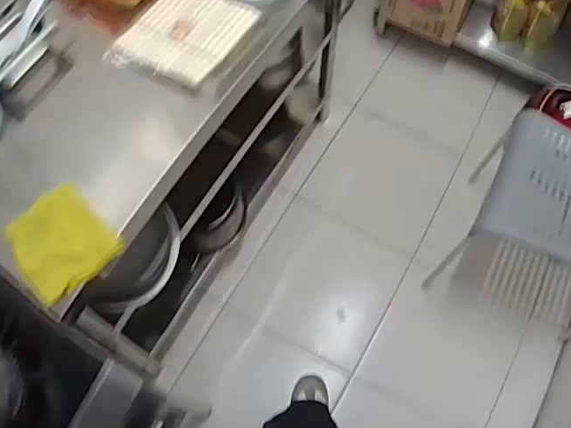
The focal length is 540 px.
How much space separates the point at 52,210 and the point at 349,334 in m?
0.944

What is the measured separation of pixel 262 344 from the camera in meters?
1.441

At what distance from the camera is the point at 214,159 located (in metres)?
1.166

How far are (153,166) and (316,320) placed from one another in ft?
2.556

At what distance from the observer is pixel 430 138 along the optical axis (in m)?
1.703

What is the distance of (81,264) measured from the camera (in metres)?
0.741

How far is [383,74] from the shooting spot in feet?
5.960

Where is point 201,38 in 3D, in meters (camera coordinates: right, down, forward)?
(-0.156, -0.307, 0.920)

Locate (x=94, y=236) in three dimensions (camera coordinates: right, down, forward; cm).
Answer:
(-27.4, 3.9, 74.5)

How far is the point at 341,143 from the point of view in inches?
67.58

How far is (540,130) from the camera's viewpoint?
124.0 cm

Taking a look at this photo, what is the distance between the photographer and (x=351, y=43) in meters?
1.866

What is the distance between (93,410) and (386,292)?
1.042 meters

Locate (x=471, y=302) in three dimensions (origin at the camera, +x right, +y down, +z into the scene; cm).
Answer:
(53.1, 27.2, 150.0)

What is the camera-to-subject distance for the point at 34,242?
750 mm
